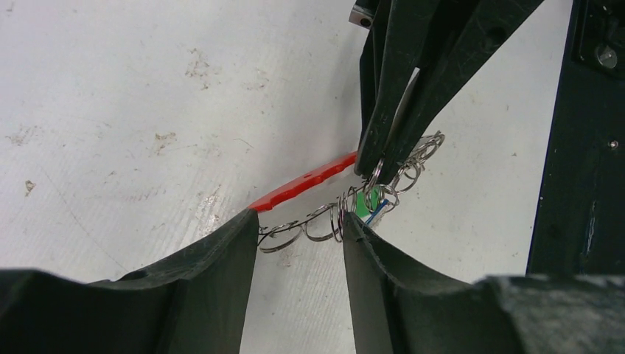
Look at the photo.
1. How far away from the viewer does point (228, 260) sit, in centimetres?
9.8 centimetres.
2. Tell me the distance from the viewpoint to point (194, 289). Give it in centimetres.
7.1 centimetres.
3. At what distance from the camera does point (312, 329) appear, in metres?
0.252 metres.
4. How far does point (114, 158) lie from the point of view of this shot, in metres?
0.241 metres.
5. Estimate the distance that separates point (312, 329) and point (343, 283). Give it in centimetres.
4.4 centimetres.
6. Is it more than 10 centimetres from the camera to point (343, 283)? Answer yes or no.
Yes.
